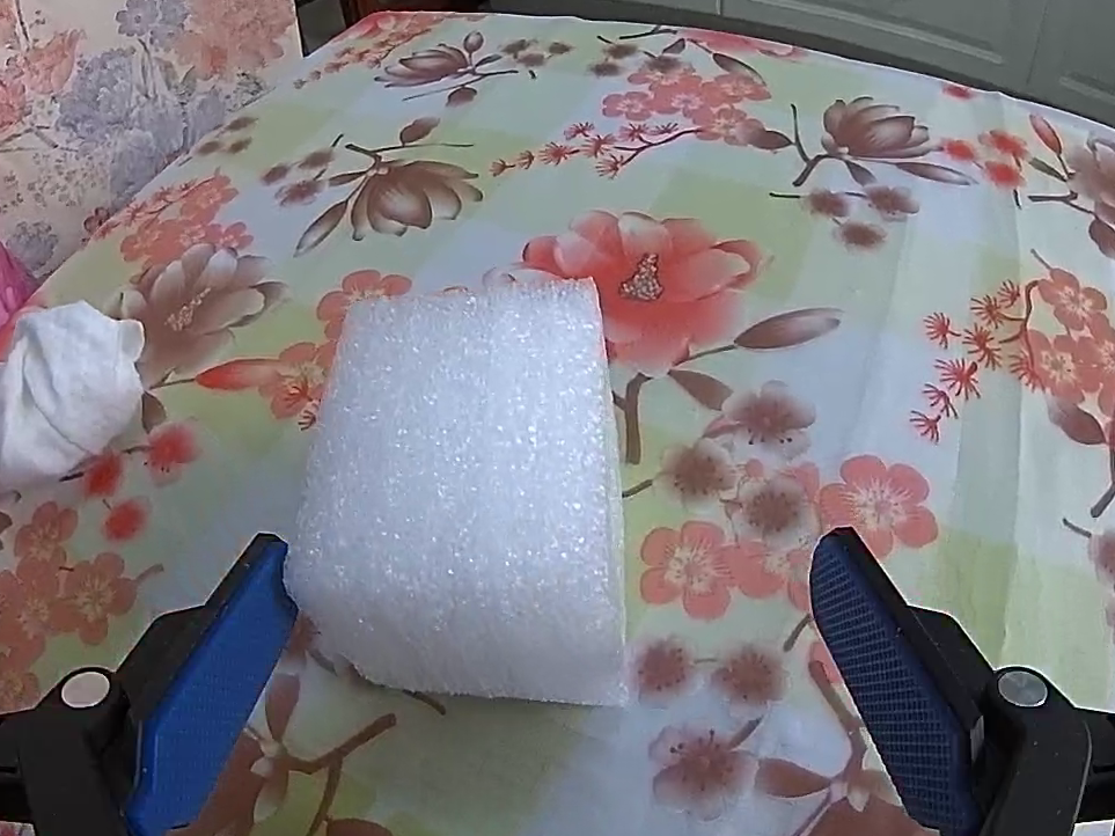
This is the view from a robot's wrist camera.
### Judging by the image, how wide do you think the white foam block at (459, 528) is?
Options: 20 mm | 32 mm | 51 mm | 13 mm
51 mm

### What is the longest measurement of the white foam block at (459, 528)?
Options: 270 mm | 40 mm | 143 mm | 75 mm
75 mm

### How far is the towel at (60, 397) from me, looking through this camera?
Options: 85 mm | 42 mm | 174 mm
174 mm

